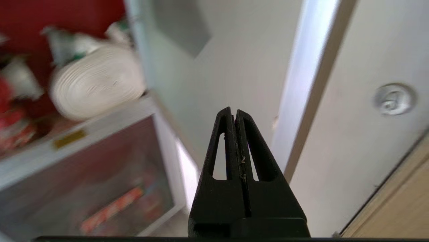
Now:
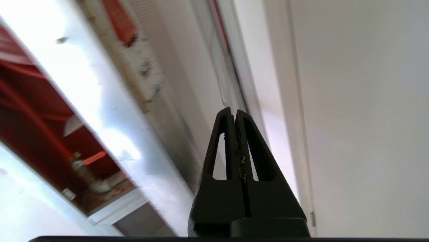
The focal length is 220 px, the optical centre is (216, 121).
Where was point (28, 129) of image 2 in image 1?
out of view
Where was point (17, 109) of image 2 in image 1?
out of view
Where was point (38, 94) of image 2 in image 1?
out of view
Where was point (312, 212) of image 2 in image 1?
hidden
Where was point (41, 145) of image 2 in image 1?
out of view
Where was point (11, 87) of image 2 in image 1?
out of view
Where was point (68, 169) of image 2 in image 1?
out of view
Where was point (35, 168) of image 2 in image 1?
out of view
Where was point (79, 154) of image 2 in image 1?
out of view
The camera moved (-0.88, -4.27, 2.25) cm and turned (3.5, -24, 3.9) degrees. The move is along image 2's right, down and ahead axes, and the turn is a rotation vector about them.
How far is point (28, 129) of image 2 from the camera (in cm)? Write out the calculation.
Match in image 1: out of view, so can't triangulate
Depth by eye: about 58.1 cm
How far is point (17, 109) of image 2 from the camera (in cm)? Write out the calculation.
Match in image 1: out of view, so can't triangulate
Depth by eye: about 56.2 cm
